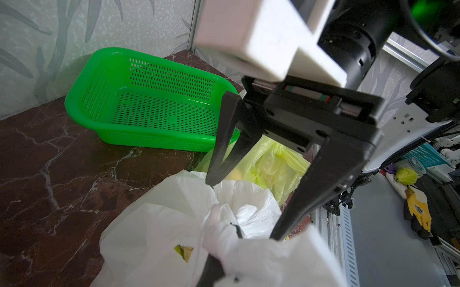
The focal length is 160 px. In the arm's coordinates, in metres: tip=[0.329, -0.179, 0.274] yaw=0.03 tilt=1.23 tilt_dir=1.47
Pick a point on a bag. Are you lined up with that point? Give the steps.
Bag: at (272, 166)
Spot straight below the gripper: (176, 277)
Error right in the image ≈ 0.172 m
Error up in the image ≈ 0.194 m
Image right, in the arm's axes = (cos(yaw), sin(yaw)) = (cos(0.03), sin(0.03)) = (1.000, 0.030)
Image up, in the arm's axes = (-sin(yaw), cos(yaw)) = (-0.030, 1.000)
Move = error right × image right + error up × image up = 0.172 × (1.000, 0.030) + 0.194 × (-0.030, 1.000) = (0.166, 0.199) m
Target = tip + move = (0.329, -0.179) + (0.166, 0.199) = (0.495, 0.020) m
Distance to move = √(0.166² + 0.199²) = 0.259 m
Lined up (within 0.02 m)? 0.259 ≥ 0.02, so no
